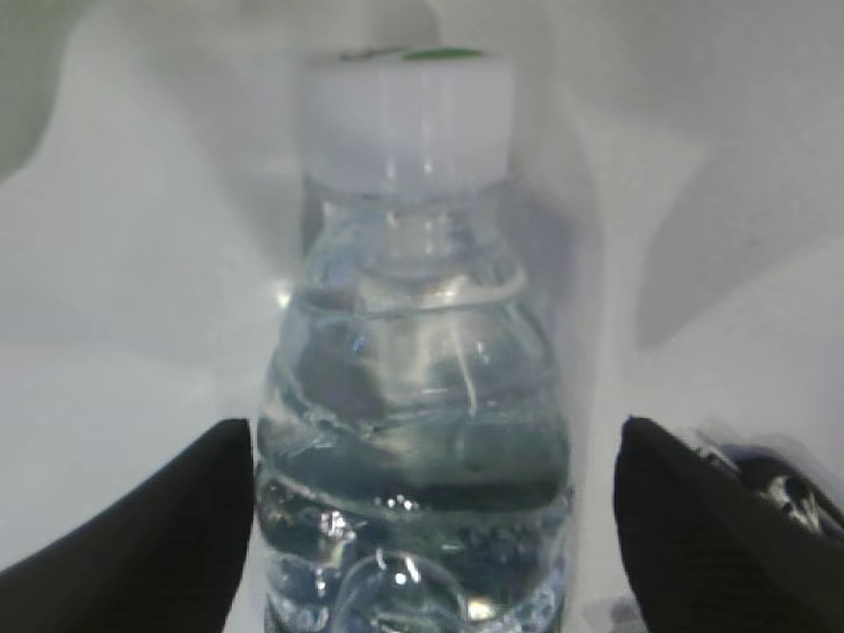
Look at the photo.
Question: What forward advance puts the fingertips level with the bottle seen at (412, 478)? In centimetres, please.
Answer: Around 0.6 cm to go.

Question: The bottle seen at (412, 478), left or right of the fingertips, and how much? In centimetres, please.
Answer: Just about 0.4 cm left.

